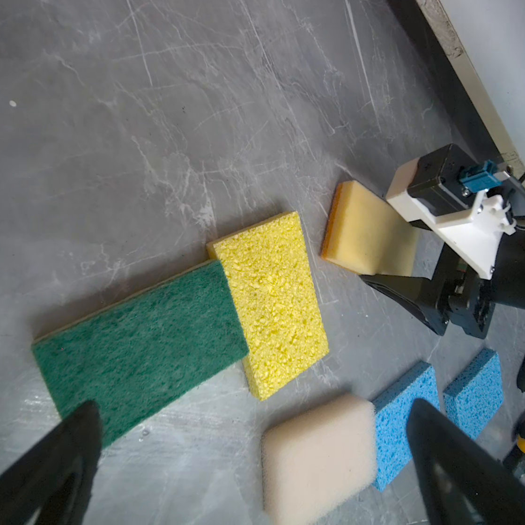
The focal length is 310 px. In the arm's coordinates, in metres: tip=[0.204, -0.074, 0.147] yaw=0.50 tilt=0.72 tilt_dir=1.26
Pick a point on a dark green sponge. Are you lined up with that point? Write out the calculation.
Dark green sponge: pixel (137, 341)
Spot straight below the gripper: (155, 329)
Error right in the picture ~ -0.011 m
Error up in the picture ~ -0.005 m
Picture right, in the arm's axes = (cos(yaw), sin(yaw)) = (cos(0.50), sin(0.50)) = (0.878, 0.479)
Picture up, in the arm's axes = (-sin(yaw), cos(yaw)) = (-0.479, 0.878)
Move = error right * picture right + error up * picture up = -0.011 * (0.878, 0.479) + (-0.005) * (-0.479, 0.878) = (-0.007, -0.010) m
New position = tip + move = (0.204, -0.074) + (-0.007, -0.010) = (0.197, -0.084) m
Length of the move = sqrt((-0.007)**2 + (-0.010)**2) = 0.012 m
Lined up (within 0.02 m)? 0.012 < 0.02, so yes
